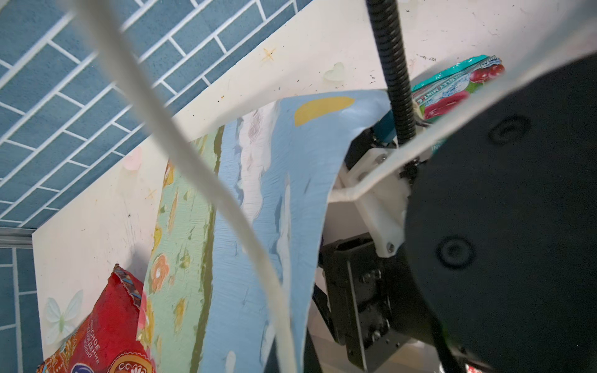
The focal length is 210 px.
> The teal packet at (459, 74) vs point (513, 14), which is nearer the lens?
Between the teal packet at (459, 74) and point (513, 14), the one more in the foreground is the teal packet at (459, 74).
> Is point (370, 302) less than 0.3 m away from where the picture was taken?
Yes.
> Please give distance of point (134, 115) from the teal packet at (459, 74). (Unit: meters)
The vector from point (134, 115) to the teal packet at (459, 74) has a length of 0.514 m.
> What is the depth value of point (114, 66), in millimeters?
The camera is separated from point (114, 66) by 275 mm.
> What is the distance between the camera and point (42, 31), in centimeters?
The distance from the camera to point (42, 31) is 26.7 cm.
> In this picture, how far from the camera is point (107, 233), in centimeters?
The distance from the camera to point (107, 233) is 40.9 cm.
